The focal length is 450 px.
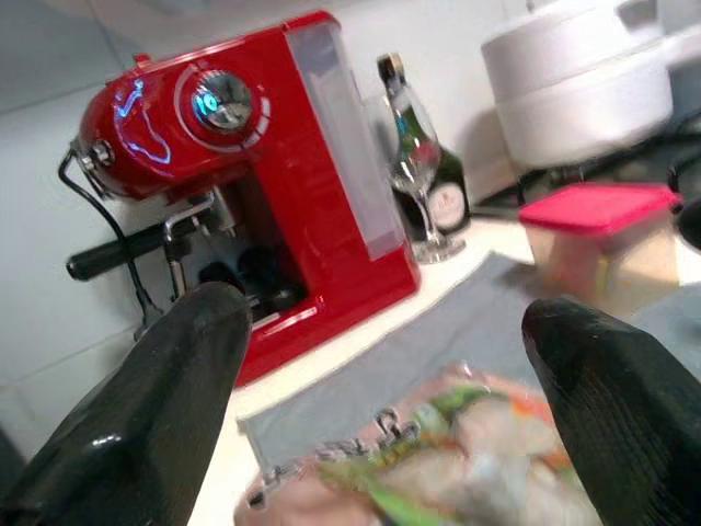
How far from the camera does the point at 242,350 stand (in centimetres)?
9.8

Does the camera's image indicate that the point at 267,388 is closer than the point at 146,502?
No

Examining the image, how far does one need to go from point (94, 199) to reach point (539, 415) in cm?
48.3

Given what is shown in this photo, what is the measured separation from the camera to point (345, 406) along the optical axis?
0.30 m

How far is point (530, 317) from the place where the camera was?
0.320ft

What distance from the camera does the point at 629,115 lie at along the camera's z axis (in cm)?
48.9

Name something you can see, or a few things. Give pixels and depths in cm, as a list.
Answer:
- multicoloured plastic bag (438, 461): 17.6 cm

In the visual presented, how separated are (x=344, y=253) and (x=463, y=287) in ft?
0.39

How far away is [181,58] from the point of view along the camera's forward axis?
1.131ft

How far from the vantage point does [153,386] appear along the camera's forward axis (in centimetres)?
6.2

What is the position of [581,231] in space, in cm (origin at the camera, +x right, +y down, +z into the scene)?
(14.0, -2.0, 27.3)

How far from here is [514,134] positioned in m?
0.57

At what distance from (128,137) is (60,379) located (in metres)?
0.36

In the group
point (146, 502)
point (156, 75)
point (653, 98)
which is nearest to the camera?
point (146, 502)

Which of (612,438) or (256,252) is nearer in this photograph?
(612,438)

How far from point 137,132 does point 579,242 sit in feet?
1.08

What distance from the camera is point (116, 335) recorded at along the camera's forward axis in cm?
55.7

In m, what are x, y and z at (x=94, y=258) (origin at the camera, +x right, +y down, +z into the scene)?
(-0.251, -0.006, 0.430)
